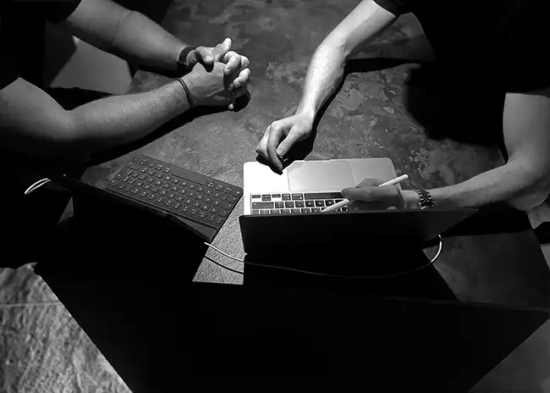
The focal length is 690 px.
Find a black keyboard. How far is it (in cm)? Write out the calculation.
Location: (176, 190)
Edge pixels: (117, 174), (233, 207)
Size in pixels = √((233 − 117)² + (207 − 174)²) = 121 px
Actual size ≈ 19.9 cm
Depth = focal length × actual size / size in pixels = 690 × 19.9 / 121 = 113.5 cm
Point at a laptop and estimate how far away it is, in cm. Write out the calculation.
Location: (329, 224)
Edge pixels: (244, 207), (471, 214)
Size in pixels = √((471 − 244)² + (214 − 207)²) = 227 px
Actual size ≈ 34.5 cm
Depth = focal length × actual size / size in pixels = 690 × 34.5 / 227 = 104.9 cm
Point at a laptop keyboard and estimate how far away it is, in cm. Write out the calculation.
Location: (294, 202)
Edge pixels: (250, 204), (343, 199)
Size in pixels = √((343 − 250)² + (204 − 199)²) = 93 px
Actual size ≈ 14.9 cm
Depth = focal length × actual size / size in pixels = 690 × 14.9 / 93 = 110.5 cm
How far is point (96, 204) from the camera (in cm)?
100.9
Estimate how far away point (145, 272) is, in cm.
103.7
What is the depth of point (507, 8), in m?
1.104
